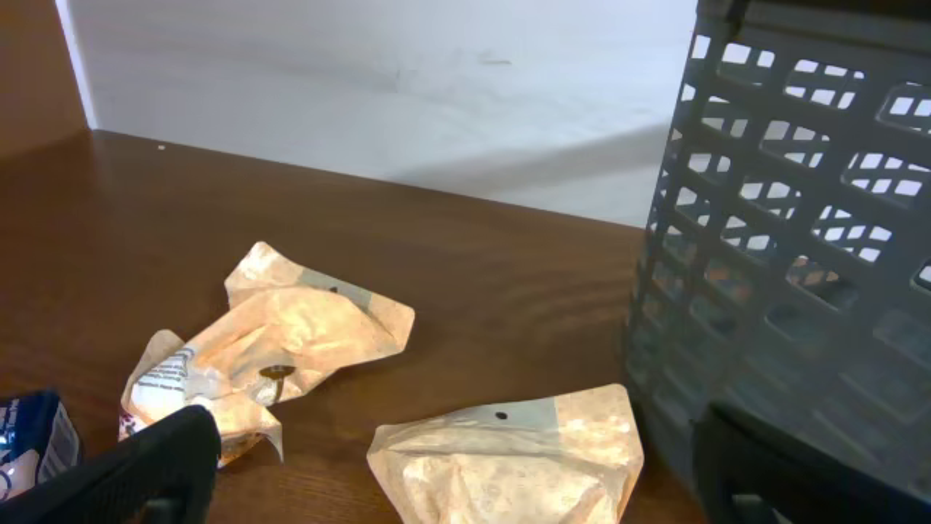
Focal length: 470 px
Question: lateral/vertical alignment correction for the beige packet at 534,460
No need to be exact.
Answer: 0.03 m to the right / 0.12 m down

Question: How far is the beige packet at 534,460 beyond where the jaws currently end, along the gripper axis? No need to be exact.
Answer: 0.09 m

